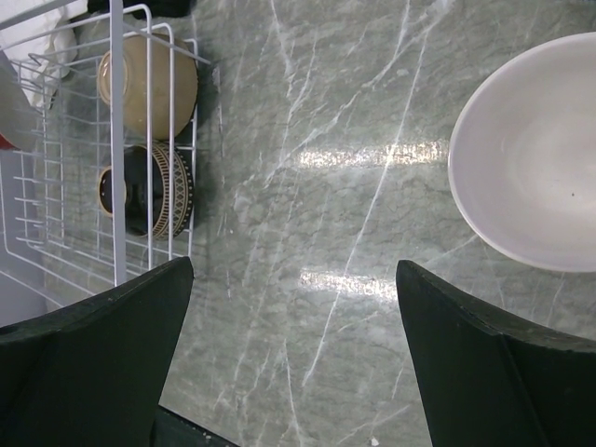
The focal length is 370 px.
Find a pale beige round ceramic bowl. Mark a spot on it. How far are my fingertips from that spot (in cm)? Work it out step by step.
Where the fingertips would meet: at (291, 267), depth ~ 14.9 cm
Pale beige round ceramic bowl: at (535, 158), depth ~ 23.7 cm
Forward = object depth - fingertip depth = 23.7 - 14.9 = 8.8 cm
Right of the fingertips ~ 15.6 cm
Down from the fingertips ~ -6.0 cm
Distance = sqrt(forward**2 + right**2 + down**2) = sqrt(8.8**2 + 15.6**2 + (-6.0)**2) = 18.9 cm
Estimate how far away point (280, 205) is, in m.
0.36
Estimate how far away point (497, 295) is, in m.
0.26
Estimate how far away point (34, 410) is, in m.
0.07
